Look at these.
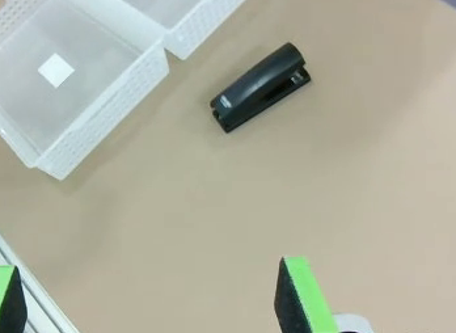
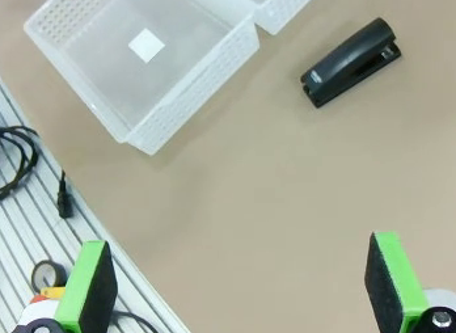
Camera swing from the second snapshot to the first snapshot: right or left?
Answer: right
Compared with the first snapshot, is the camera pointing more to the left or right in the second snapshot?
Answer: left
